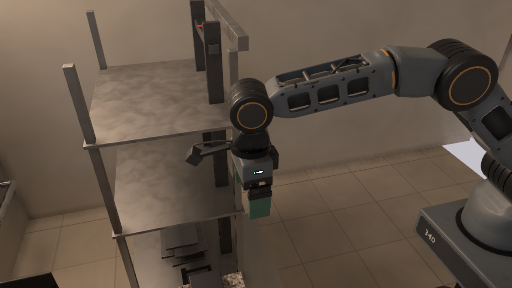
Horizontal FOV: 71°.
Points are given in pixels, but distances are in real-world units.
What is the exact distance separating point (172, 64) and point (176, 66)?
0.029 meters

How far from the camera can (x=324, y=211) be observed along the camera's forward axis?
83.10 inches

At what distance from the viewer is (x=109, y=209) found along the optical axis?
110.1 centimetres

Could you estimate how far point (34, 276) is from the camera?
730 millimetres

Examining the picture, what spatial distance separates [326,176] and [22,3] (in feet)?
6.114

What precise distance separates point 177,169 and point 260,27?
2.794 ft

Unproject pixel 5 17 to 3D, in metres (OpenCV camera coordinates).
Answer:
(-1.038, -0.524, 1.493)

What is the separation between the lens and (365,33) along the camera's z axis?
199.9 cm

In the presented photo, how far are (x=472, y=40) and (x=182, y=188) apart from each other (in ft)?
6.598

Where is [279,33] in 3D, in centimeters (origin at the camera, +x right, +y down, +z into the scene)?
(12.1, -57.0, 186.0)

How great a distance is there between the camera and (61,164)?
1.917 m

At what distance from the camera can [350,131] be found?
2358 mm

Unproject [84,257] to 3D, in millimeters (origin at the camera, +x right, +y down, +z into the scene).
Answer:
(-873, 578, 1835)

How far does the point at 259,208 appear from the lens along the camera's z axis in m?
0.632

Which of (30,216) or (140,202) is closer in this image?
(140,202)

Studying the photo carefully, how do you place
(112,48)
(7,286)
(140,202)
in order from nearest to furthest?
(7,286)
(140,202)
(112,48)

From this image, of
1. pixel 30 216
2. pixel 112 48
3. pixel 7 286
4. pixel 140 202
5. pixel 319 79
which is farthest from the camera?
pixel 30 216

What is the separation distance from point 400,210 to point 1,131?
2.159 m

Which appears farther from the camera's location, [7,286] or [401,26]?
[401,26]

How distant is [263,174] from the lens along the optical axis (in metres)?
0.609

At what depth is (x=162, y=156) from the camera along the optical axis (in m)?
1.520

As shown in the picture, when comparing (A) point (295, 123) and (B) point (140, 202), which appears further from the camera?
(A) point (295, 123)

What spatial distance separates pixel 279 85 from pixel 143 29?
4.318ft
